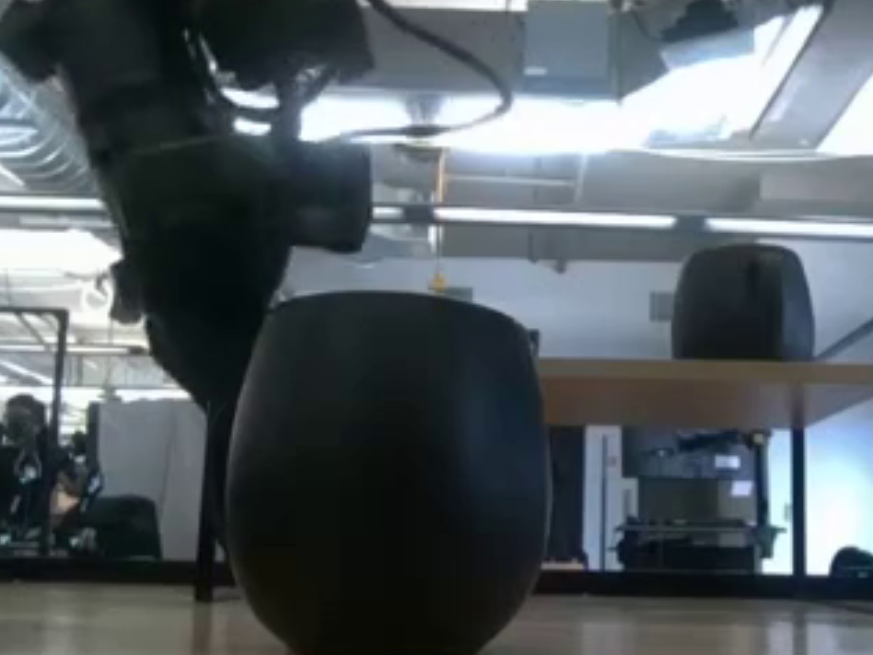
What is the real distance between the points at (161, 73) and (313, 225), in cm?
8.5
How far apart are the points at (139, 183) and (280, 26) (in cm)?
12.9
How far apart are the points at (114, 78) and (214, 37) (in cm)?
4.6
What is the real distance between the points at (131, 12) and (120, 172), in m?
0.13
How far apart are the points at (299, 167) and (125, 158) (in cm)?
10.0
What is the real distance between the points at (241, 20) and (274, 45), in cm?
1.6
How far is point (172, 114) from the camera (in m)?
0.37
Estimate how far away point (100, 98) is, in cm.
36.8
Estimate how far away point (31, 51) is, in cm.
39.2
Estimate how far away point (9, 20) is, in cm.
38.0
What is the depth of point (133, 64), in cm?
36.9
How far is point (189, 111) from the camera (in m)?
0.38
